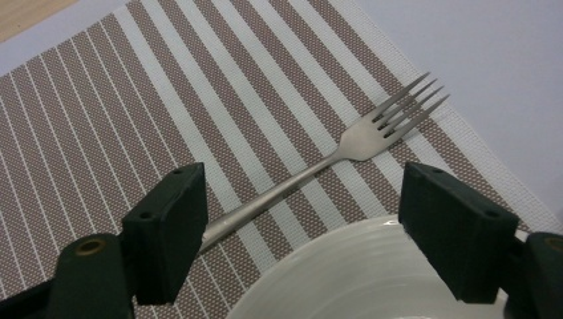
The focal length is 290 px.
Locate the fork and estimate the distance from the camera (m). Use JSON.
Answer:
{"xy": [359, 141], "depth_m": 0.175}

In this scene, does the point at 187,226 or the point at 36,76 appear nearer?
the point at 187,226

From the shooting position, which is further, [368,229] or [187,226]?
[368,229]

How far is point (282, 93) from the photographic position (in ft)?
0.62

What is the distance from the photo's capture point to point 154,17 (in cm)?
21.6

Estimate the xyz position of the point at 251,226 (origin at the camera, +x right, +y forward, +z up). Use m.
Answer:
(-0.018, 0.169, -0.039)

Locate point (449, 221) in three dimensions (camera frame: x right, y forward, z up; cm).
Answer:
(4.3, 7.4, -1.6)

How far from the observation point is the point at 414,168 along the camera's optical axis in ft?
0.29

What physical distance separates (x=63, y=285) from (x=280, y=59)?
176mm

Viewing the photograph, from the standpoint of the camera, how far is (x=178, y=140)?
18.8 cm

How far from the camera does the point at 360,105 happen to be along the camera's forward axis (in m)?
0.18

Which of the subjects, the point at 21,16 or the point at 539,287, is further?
the point at 21,16

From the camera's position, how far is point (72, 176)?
0.19 meters

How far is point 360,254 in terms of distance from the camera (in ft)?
0.43

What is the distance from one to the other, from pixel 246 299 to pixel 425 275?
0.270ft

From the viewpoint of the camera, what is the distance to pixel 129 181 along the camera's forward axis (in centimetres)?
18.4

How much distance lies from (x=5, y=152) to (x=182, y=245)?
8.14 inches

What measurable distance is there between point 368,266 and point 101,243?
0.356 feet
